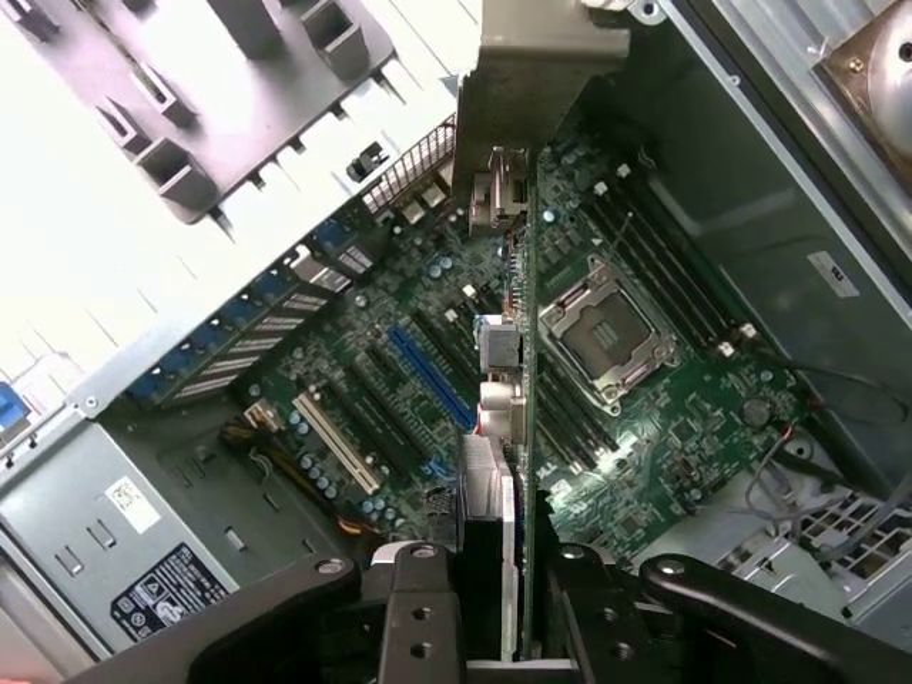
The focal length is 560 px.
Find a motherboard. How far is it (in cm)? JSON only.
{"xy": [653, 405], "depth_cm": 40.7}
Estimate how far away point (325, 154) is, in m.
0.418
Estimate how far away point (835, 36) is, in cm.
41.8
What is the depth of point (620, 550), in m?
0.410
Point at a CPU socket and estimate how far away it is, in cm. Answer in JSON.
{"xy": [606, 331], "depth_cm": 40.3}
